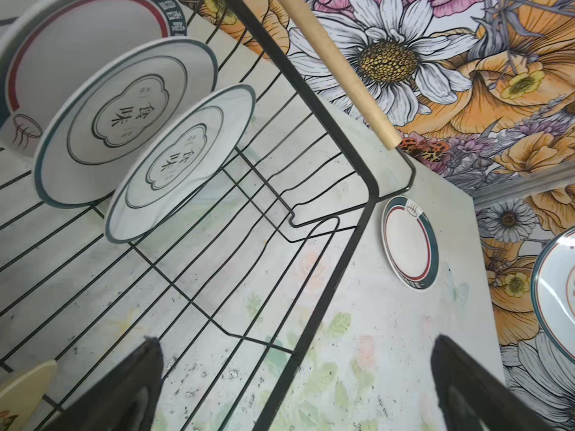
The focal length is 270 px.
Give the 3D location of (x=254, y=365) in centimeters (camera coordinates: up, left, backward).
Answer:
(-16.6, 3.9, -33.9)

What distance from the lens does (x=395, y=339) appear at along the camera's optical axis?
476 millimetres

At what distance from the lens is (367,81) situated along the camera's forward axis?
506 millimetres

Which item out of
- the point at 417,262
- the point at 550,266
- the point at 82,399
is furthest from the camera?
the point at 417,262

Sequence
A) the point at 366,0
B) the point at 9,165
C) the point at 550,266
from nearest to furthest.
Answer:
the point at 9,165
the point at 550,266
the point at 366,0

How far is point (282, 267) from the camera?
0.391 metres

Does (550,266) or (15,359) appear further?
(550,266)

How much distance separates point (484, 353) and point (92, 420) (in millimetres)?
770

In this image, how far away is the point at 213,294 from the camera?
1.090 feet

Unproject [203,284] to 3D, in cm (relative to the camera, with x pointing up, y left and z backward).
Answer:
(-7.4, 9.7, -32.9)

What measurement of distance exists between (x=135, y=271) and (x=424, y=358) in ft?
1.624

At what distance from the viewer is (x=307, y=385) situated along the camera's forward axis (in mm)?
370

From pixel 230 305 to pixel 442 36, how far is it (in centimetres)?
49.3

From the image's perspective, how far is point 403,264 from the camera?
538 millimetres

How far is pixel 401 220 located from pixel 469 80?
0.274m

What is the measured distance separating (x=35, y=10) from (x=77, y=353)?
9.89 inches

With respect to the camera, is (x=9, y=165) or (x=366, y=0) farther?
(x=366, y=0)

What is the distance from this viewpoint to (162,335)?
29.5 centimetres

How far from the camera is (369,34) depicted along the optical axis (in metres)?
0.426

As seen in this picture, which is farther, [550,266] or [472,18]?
[472,18]

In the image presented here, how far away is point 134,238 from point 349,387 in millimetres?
341

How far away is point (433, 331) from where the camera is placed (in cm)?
53.3

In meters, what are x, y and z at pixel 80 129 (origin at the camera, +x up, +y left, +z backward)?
(0.060, 0.152, -0.204)
